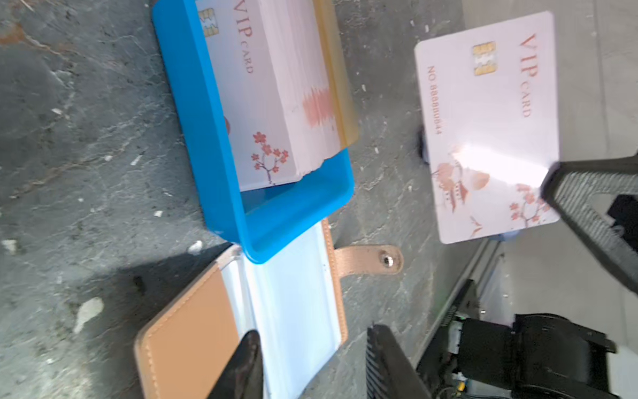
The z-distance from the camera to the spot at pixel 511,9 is 58 cm.
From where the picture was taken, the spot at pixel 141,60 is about 16 cm away.
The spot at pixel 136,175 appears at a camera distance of 16 cm.
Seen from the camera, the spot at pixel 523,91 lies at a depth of 14 cm.
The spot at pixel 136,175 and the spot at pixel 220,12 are 8 cm apart.
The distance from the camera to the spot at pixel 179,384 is 15 cm.
